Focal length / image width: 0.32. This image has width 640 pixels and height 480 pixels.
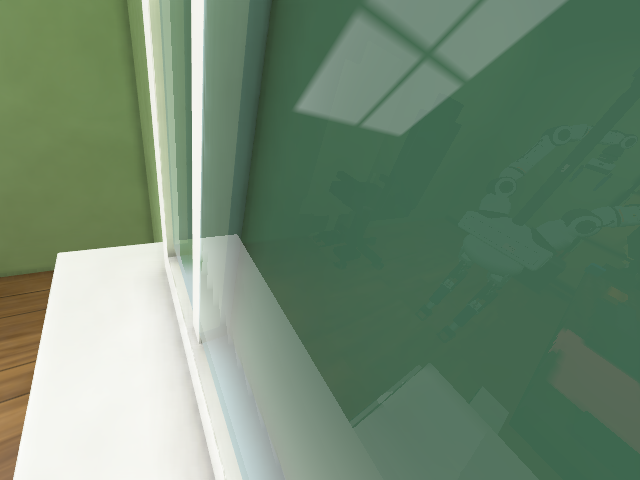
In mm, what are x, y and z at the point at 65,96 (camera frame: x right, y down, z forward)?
(-983, -554, 906)

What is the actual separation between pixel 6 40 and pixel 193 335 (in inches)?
50.24

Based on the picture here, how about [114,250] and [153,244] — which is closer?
[114,250]

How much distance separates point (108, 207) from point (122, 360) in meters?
1.294

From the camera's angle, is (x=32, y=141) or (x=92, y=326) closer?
(x=92, y=326)

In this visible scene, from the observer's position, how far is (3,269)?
43.63 inches

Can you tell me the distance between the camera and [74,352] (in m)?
0.263

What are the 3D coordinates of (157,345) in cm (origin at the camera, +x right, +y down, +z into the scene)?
(-20.3, 13.2, 29.3)

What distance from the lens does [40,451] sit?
0.656 ft

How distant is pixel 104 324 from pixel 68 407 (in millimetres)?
93

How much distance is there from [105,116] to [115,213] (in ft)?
1.565

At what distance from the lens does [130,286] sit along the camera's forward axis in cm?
34.8

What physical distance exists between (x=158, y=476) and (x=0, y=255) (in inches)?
62.36

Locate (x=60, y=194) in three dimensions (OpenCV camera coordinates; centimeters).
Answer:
(-117.8, -20.7, 106.4)

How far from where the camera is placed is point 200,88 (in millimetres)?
129

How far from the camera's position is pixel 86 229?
119.8cm

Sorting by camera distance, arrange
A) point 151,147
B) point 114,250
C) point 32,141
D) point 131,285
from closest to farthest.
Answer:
point 131,285
point 114,250
point 151,147
point 32,141

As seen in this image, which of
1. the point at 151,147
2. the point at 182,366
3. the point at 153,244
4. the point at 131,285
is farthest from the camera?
the point at 151,147

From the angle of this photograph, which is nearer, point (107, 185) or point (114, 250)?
point (114, 250)

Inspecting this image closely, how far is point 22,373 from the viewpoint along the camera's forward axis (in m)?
0.865

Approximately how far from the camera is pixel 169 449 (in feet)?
0.730

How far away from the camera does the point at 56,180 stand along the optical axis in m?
1.030

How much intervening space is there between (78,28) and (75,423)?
1273mm
